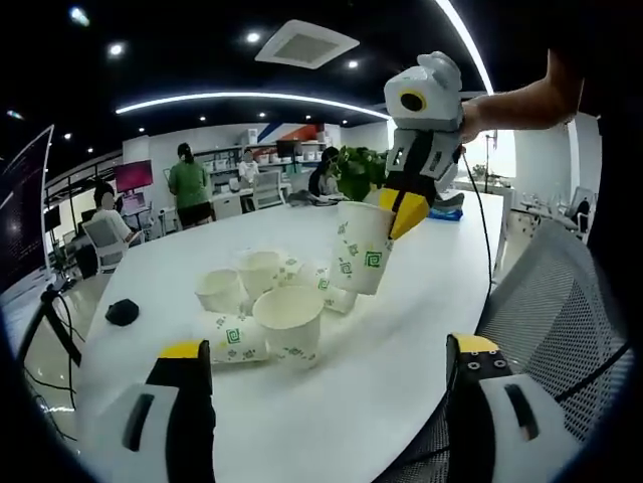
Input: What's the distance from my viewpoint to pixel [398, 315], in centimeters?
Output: 29.5
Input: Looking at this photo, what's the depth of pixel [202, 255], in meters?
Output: 0.594
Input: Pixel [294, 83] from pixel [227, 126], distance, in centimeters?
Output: 226.0
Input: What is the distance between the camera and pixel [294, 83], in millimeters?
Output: 3423
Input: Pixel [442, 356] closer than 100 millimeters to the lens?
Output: nope
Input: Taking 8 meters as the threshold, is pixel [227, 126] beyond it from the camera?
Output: nope
